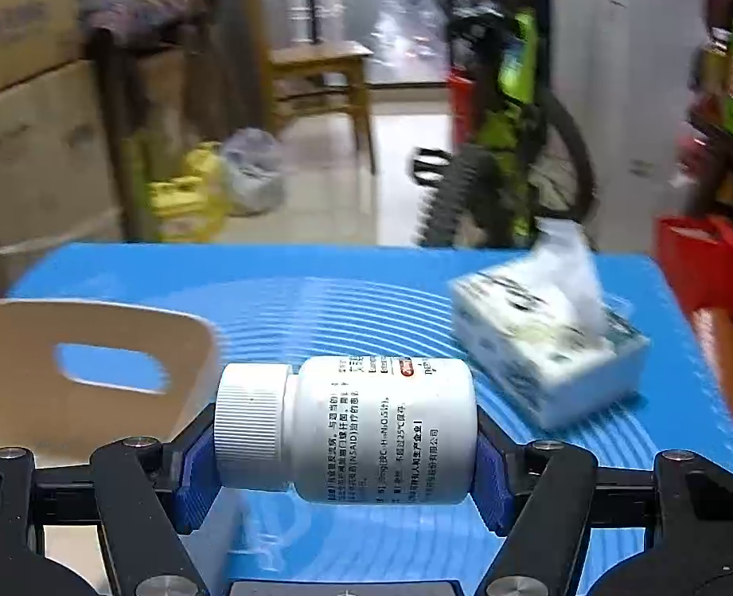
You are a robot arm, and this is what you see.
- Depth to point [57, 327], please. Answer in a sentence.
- Point [57, 327] has a depth from the camera of 13.1 inches.
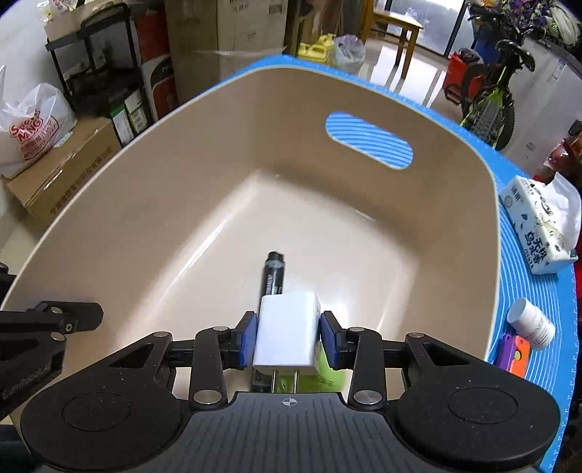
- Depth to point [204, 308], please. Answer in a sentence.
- Point [204, 308] has a depth from the camera of 8.0 inches.
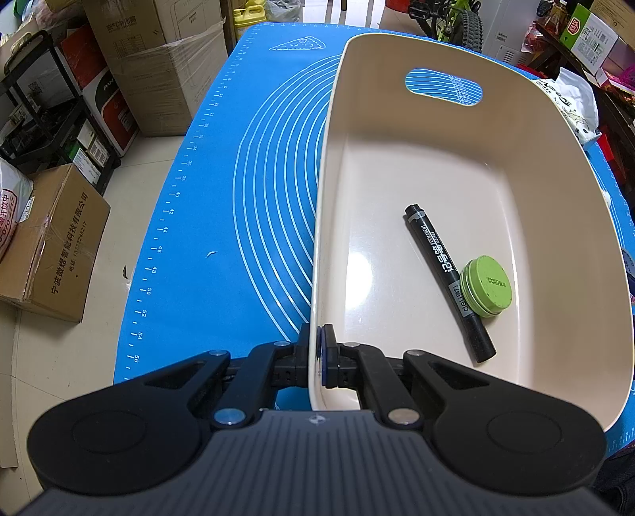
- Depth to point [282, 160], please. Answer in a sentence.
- Point [282, 160] has a depth from the camera of 11.0 inches.
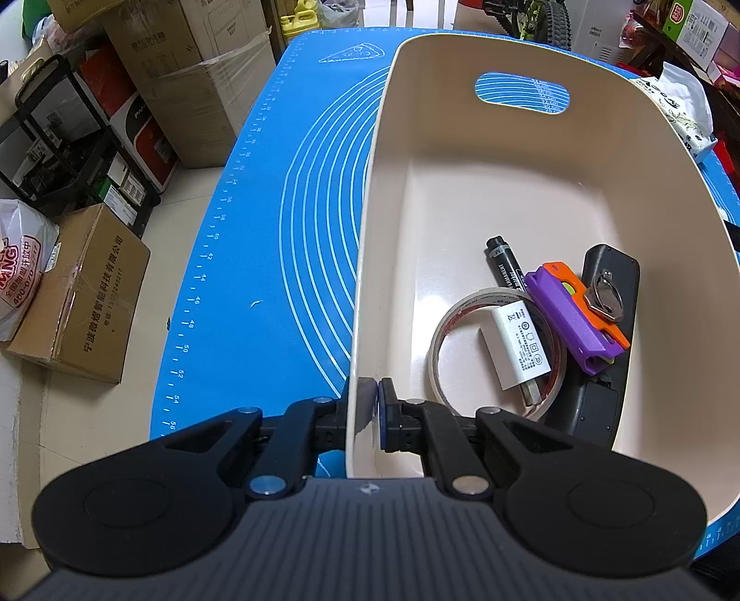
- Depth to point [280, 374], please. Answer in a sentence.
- Point [280, 374] has a depth from the camera of 8.7 inches.
